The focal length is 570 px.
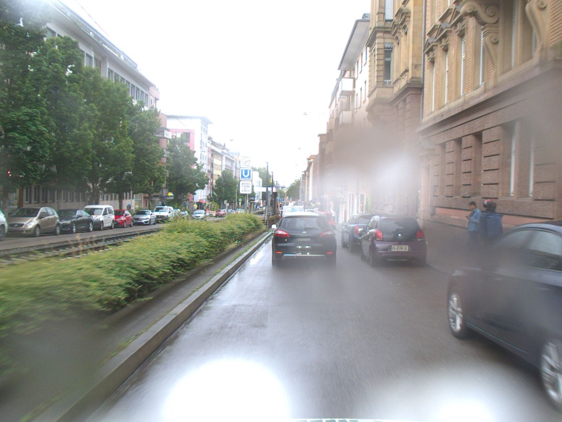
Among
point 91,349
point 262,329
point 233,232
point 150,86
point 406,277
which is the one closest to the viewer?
point 91,349

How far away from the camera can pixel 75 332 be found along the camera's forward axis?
6066 millimetres

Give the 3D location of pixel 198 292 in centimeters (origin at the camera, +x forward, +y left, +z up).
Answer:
(989, 141, -134)

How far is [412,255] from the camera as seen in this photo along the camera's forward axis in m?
16.0

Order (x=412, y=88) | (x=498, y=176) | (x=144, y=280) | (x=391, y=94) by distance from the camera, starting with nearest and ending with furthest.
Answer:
(x=144, y=280), (x=498, y=176), (x=412, y=88), (x=391, y=94)

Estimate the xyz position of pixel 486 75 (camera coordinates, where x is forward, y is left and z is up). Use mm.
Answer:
(17208, -6317, 3955)

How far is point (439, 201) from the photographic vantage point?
22656 mm

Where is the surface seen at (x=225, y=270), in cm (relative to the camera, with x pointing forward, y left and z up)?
(1361, 132, -135)

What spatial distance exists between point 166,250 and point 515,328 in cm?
588

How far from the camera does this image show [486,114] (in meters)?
17.2

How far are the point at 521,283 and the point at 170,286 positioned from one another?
563cm

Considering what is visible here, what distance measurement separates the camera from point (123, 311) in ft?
23.3

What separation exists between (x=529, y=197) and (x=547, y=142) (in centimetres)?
211

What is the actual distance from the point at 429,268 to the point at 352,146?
133 ft

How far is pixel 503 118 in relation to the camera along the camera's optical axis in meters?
15.9

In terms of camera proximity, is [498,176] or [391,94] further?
[391,94]

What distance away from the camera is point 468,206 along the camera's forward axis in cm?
1879

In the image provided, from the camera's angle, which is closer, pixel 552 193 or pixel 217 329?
pixel 217 329

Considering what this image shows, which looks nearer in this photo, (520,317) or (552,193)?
(520,317)

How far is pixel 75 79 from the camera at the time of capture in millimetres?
41533

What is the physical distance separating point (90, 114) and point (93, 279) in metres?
37.5

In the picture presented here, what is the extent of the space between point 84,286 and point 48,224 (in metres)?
28.7

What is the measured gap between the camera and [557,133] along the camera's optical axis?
1253 centimetres
